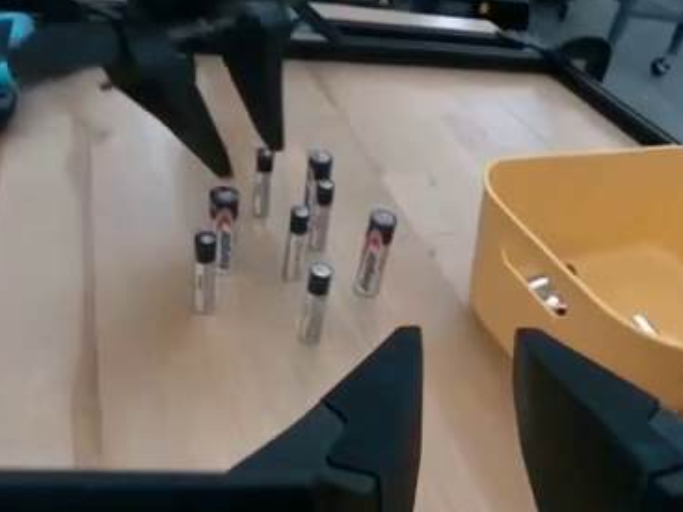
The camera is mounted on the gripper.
Prompt: left or right: which way must the yellow bin near 652,256 be moved to line up with the gripper?
Response: left

Prompt: Hey, how would you shift the battery near 382,220 so it ends up where the yellow bin near 652,256 is? Use the camera's left/right, up/down and forward/back. Roughly is fine.
Response: right by 18 centimetres, then down by 2 centimetres, then forward by 11 centimetres

